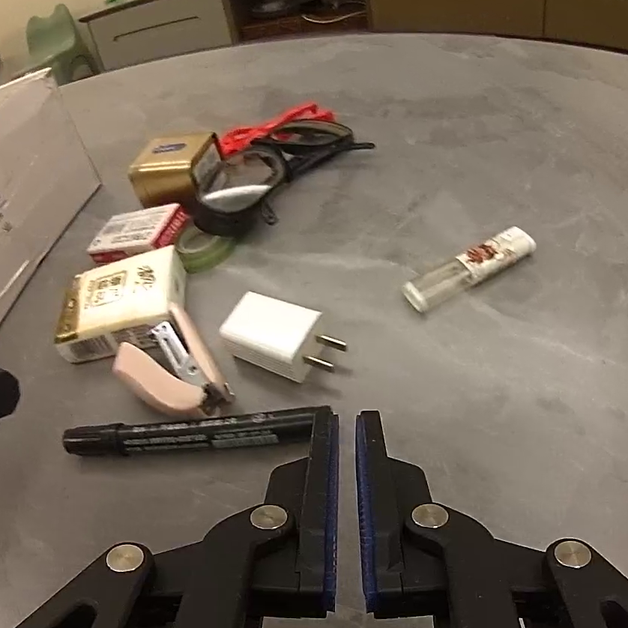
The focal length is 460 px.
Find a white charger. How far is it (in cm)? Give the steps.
Location: (272, 334)
Edges: (270, 370), (297, 305)
Size in pixels = sqrt((297 - 270)^2 + (370 - 305)^2) = 70 px
Real size ≈ 3.7 cm
Depth = focal length * real size / size in pixels = 460 * 3.7 / 70 = 24.3 cm
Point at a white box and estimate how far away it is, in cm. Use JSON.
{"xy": [10, 145], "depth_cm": 26.4}
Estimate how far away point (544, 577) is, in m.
0.063
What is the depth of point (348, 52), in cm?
54.4
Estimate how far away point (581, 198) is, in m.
0.309
